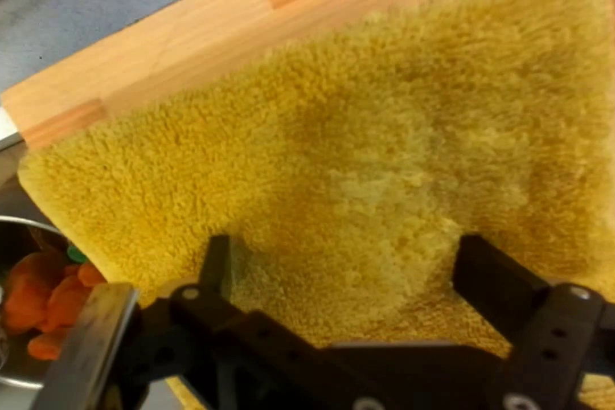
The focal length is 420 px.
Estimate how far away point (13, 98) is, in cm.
15.8
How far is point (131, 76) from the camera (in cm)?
15.1
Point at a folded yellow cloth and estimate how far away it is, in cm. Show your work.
Position in the image: (282, 153)
Edges: (51, 221), (613, 163)
Apparent size = sqrt((613 - 51)^2 + (221 - 163)^2) = 565 px
True size ≈ 19.0 cm
Distance from the camera = focal length * true size / apparent size = 420 * 19.0 / 565 = 14.1 cm
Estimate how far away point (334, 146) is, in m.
0.140
